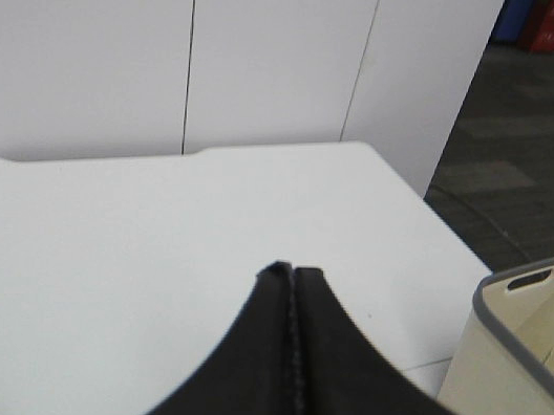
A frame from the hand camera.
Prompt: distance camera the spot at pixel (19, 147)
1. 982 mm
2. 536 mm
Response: 1

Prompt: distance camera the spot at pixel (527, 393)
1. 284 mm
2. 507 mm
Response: 2

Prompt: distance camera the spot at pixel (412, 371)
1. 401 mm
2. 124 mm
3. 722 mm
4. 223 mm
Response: 3

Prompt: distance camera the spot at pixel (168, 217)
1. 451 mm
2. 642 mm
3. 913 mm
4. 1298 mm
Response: 3

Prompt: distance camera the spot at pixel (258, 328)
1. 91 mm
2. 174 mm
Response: 1

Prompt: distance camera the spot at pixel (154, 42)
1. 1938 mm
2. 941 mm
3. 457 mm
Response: 2

